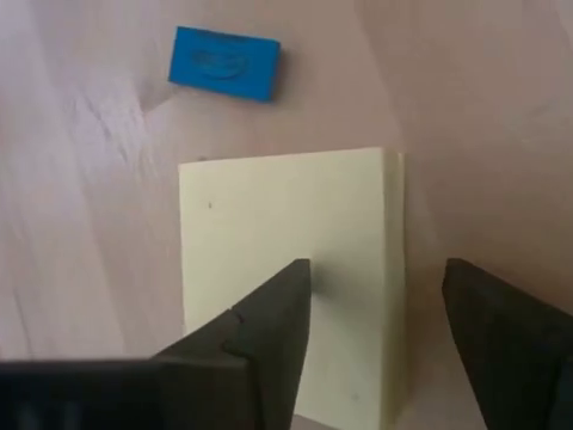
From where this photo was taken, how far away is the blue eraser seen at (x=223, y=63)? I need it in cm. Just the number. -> 12.6
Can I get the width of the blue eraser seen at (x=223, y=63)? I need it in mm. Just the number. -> 18
